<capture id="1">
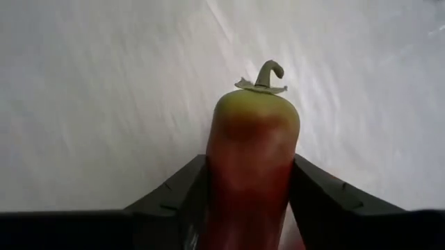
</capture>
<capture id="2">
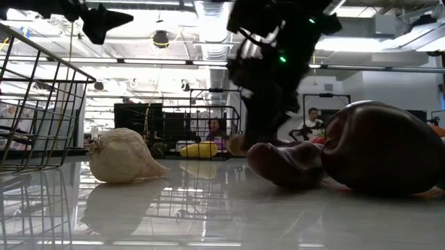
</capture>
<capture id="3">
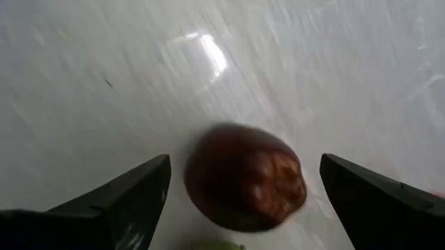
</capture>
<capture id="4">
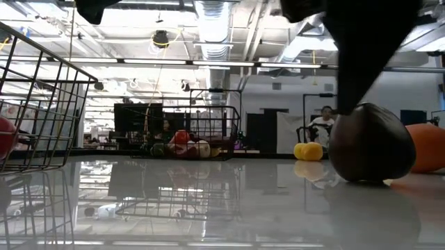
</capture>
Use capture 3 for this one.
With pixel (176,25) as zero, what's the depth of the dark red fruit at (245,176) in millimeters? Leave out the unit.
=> -41
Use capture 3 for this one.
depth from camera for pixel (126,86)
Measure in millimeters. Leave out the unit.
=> 168
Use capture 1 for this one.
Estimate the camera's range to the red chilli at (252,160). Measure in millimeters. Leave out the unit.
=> 91
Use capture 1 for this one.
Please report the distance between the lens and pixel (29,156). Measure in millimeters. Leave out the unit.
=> 152
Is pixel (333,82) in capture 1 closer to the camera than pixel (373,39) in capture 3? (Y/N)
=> Y
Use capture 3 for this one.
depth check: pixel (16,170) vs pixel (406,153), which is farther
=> pixel (406,153)
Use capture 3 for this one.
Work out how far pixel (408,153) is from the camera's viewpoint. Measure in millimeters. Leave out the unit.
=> 246
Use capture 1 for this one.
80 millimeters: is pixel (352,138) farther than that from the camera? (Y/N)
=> Y
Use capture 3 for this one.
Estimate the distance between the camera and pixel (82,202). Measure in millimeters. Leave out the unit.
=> 61
